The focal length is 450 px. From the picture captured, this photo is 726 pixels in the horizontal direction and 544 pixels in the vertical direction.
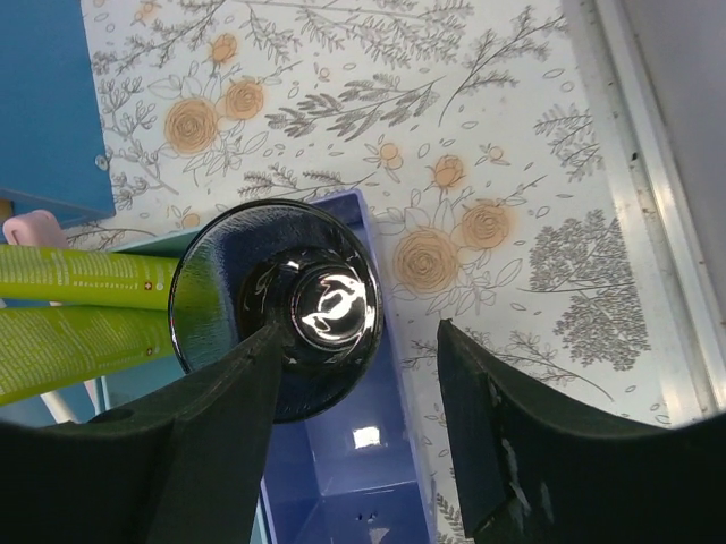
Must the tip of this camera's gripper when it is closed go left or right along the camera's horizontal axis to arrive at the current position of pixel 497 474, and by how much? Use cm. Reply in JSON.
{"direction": "right", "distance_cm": 2.7}

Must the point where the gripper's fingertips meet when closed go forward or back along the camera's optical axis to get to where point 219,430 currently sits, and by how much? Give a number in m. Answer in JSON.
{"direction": "back", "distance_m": 0.064}

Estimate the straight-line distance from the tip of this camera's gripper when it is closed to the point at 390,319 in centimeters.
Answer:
11.7

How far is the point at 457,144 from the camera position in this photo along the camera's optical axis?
268 mm

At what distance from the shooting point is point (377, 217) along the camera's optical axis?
275 mm

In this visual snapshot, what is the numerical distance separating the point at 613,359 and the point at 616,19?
20.5 cm

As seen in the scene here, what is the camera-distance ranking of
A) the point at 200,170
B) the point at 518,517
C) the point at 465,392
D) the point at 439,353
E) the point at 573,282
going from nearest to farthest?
the point at 518,517, the point at 465,392, the point at 439,353, the point at 573,282, the point at 200,170

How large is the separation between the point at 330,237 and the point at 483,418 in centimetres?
9.7

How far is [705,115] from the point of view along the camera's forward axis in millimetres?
234

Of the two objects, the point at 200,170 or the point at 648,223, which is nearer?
the point at 648,223

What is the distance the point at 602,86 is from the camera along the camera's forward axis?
0.259 m

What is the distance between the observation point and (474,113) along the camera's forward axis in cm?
26.6

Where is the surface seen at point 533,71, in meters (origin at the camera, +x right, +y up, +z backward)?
(0.101, 0.121, -0.261)

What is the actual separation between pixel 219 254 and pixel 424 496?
14.2cm

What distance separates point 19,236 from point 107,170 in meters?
0.110

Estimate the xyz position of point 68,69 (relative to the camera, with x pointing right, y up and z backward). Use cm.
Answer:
(-19.6, 13.8, -29.3)

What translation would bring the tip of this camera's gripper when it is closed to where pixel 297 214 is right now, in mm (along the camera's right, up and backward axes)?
(-23, 42, -17)

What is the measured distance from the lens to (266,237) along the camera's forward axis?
18.5 cm

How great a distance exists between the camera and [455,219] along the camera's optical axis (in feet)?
0.874

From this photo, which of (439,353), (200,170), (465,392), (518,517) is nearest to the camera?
(518,517)

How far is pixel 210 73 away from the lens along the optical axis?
0.298 meters

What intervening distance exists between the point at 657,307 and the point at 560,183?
0.291 feet

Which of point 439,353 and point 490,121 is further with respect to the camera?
point 490,121

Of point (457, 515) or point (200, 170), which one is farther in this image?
point (200, 170)

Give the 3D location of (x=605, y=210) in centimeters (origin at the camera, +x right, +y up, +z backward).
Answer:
(13.8, 3.8, -25.2)

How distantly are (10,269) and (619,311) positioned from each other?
0.973ft

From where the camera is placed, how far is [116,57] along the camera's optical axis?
0.311m
